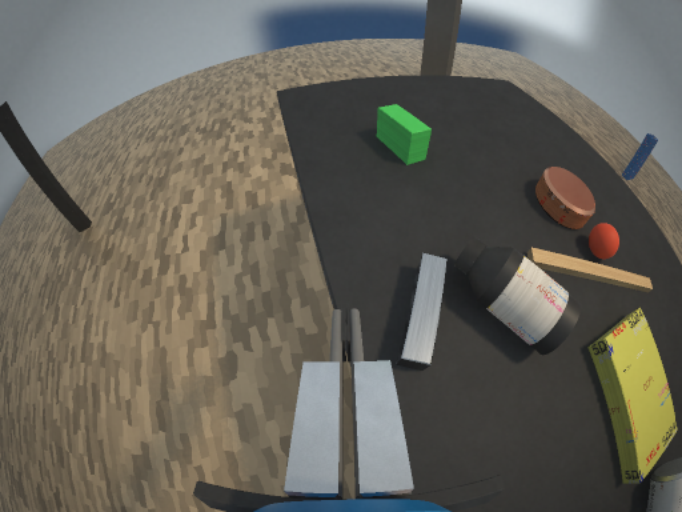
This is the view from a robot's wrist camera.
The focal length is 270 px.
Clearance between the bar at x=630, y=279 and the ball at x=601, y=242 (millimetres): 8
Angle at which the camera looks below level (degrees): 57
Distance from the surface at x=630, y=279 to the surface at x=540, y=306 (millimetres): 218
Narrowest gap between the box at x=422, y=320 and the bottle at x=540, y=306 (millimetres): 6
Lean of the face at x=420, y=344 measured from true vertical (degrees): 90
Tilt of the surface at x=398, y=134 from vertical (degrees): 1
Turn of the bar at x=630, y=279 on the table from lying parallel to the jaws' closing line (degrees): 14
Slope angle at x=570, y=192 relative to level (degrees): 0
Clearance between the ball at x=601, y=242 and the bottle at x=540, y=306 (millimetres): 115
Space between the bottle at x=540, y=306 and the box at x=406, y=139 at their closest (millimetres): 138
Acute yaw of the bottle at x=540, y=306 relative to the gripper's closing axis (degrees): 46
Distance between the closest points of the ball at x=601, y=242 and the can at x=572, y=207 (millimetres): 13
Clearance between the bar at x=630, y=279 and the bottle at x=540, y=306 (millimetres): 36
